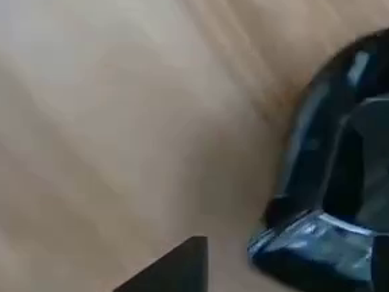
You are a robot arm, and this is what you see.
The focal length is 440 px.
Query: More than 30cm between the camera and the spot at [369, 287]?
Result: no
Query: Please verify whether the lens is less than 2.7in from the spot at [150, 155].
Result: no
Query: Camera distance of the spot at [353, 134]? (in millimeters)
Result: 125mm
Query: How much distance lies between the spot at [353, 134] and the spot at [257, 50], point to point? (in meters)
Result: 0.039m
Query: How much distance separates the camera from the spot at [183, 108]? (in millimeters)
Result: 139mm
